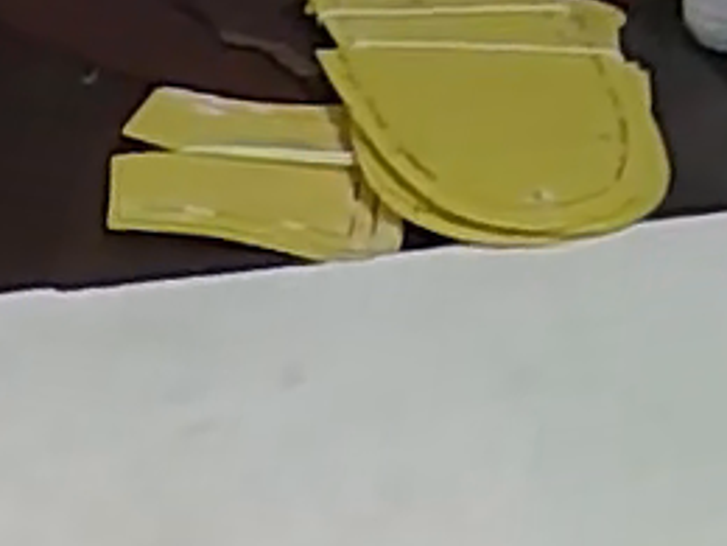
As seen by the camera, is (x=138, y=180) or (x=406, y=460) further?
(x=138, y=180)

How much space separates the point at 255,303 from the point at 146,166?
0.069 metres

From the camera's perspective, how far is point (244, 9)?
569 mm

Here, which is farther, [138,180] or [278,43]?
[278,43]

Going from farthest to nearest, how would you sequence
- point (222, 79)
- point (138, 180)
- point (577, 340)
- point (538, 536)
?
point (222, 79), point (138, 180), point (577, 340), point (538, 536)

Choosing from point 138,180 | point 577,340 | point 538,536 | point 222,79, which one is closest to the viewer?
point 538,536

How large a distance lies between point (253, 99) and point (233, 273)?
95 mm

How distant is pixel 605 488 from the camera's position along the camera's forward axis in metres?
0.359

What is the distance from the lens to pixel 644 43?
1.853 ft

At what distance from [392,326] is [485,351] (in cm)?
2.6

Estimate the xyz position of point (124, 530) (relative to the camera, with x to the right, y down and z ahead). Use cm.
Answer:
(-5.1, 5.5, 33.6)

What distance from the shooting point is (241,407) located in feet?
1.232

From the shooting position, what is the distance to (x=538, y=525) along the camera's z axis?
347 millimetres

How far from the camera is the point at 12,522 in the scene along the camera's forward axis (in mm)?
342

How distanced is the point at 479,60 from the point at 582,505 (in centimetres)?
21.3

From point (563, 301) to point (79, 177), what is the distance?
148 millimetres

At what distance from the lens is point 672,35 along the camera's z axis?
1.883 feet

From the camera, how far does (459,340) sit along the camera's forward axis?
39.4 centimetres

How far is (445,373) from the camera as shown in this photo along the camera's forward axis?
384 mm

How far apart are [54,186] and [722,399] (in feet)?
0.670

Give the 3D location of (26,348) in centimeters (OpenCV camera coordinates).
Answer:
(-8.4, 1.9, 39.6)

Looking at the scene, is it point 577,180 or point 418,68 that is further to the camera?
point 418,68

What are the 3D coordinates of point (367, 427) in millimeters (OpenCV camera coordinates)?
(1, 36, 370)
